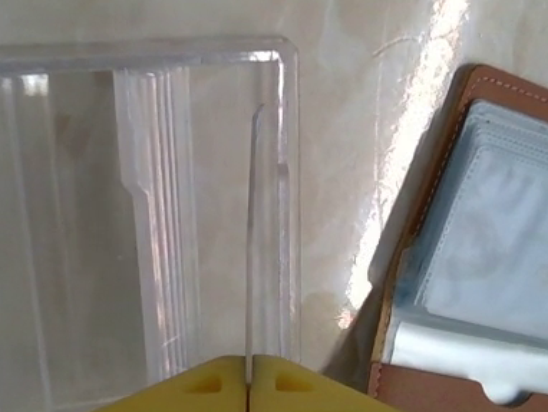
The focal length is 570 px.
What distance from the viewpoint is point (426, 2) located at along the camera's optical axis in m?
0.17

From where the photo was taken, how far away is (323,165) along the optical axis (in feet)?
0.57

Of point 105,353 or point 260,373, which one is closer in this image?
point 260,373

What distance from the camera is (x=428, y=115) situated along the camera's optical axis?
0.18 m

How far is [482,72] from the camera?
175mm

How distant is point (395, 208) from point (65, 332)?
108 mm

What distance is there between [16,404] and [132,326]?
0.135 feet

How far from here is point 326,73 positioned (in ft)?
0.54

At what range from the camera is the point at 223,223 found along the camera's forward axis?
0.552 feet

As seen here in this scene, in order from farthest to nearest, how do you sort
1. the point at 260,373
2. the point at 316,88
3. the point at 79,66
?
the point at 316,88 > the point at 79,66 > the point at 260,373

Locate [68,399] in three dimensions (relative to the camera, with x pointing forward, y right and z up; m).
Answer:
(0.169, -0.062, -0.058)

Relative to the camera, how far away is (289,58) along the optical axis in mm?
160

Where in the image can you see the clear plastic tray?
(81, 58)

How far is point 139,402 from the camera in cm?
7.4

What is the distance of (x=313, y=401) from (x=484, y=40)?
0.461 feet

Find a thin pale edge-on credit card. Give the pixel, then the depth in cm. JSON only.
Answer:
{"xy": [251, 240], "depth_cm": 17.2}

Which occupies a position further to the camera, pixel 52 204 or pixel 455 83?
pixel 455 83

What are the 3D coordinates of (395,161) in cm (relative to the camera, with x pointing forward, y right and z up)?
(17.9, 3.8, 1.4)

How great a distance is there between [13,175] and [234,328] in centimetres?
8.0
